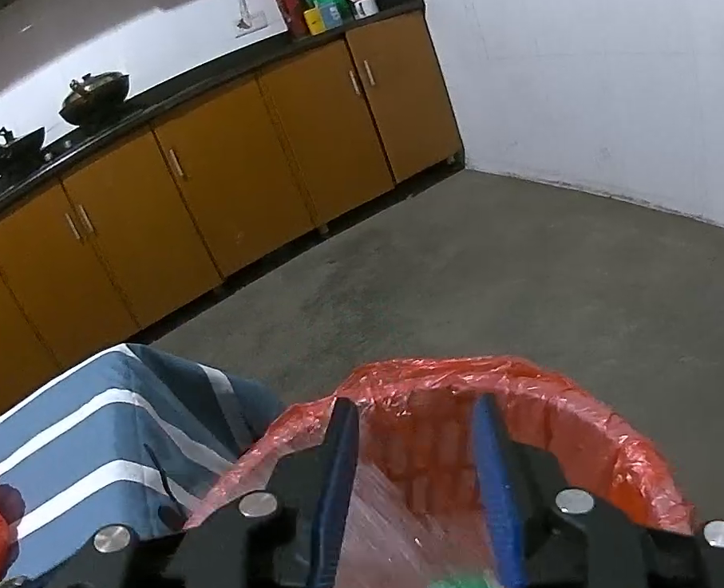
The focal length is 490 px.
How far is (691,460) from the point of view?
630mm

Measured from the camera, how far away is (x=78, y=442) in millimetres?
402

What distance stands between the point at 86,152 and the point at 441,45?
4.597ft

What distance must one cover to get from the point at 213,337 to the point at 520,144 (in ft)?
4.26

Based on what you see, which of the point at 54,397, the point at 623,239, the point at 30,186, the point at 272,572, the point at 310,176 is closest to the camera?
the point at 272,572

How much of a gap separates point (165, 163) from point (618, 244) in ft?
4.80

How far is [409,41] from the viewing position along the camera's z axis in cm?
178.9

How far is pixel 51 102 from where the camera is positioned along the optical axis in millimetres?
1734

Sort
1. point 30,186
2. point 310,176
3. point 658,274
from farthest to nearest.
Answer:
1. point 310,176
2. point 30,186
3. point 658,274

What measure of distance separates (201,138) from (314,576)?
5.694ft

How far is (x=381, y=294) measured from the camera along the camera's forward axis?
145.1 centimetres

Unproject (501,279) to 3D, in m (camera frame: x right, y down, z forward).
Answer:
(0.374, -0.039, 1.288)

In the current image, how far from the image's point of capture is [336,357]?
126.9 centimetres

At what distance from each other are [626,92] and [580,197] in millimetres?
431

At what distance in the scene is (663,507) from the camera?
17.5 cm

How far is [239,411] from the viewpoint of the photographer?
70.0 centimetres

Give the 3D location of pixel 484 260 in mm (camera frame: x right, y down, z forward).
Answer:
(353, -98, 1401)

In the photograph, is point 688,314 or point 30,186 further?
point 30,186

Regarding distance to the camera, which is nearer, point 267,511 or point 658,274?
point 267,511

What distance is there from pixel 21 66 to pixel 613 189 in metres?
2.43

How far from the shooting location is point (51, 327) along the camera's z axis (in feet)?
5.09

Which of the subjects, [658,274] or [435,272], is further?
[435,272]

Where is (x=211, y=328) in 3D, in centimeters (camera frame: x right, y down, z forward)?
(-53.0, 11.9, 167.2)
